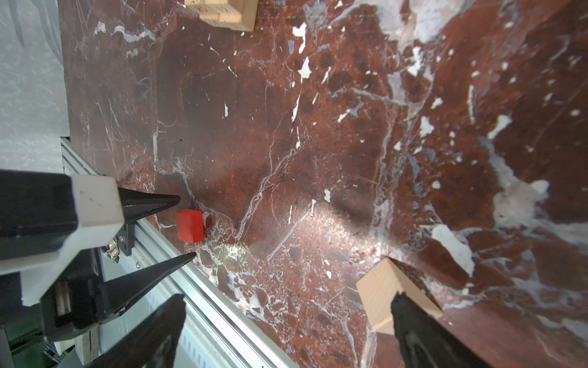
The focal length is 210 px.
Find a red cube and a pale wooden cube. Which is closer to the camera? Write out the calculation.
Red cube: at (190, 225), depth ~ 22.4 cm
Pale wooden cube: at (381, 287), depth ~ 12.4 cm
Compare the depths: 12.4 < 22.4
Closer to the camera: pale wooden cube
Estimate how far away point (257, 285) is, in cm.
19.9
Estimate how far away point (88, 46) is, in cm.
35.0
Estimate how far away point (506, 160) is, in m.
0.095
